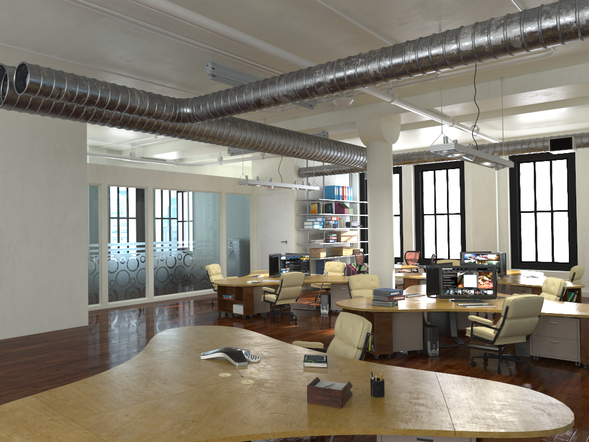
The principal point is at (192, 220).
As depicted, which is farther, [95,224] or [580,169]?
[580,169]

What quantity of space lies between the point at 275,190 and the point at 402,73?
11.1m

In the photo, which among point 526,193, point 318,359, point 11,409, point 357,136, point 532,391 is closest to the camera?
point 11,409

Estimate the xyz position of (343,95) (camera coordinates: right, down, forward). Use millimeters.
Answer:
(2855, -2364, 9640)

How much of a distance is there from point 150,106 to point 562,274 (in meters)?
13.2

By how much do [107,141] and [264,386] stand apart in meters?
11.7

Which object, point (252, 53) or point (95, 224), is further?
point (95, 224)

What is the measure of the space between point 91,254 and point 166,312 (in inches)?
91.1

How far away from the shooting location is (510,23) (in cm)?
427

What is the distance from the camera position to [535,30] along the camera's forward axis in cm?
415

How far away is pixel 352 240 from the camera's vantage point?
659 inches

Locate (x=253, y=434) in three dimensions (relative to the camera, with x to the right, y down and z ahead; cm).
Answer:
(35, 120, 287)

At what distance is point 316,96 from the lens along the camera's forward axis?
5.76 m

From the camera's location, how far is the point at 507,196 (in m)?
14.8

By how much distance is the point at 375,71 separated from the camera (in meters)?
5.12

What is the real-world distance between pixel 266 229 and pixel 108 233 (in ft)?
19.0

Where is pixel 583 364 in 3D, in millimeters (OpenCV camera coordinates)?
(5140, 1879, 6706)

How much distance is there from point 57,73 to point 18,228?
432cm

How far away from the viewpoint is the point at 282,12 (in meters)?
6.02

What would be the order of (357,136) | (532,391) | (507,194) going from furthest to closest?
(507,194) > (357,136) > (532,391)

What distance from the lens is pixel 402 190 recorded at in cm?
1692

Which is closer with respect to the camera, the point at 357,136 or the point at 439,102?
the point at 439,102

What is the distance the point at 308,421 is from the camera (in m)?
3.05
